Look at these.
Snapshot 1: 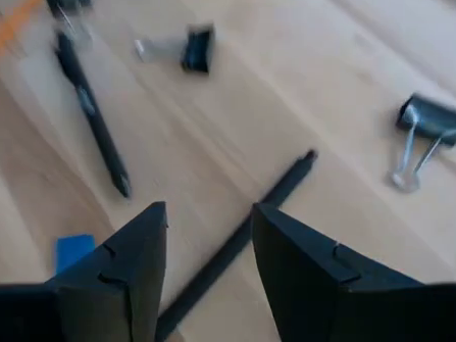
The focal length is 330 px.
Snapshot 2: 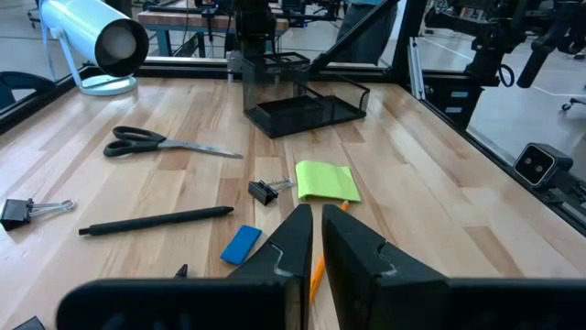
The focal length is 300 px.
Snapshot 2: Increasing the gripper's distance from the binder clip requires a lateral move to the right.
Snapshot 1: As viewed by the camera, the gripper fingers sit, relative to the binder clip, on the left.
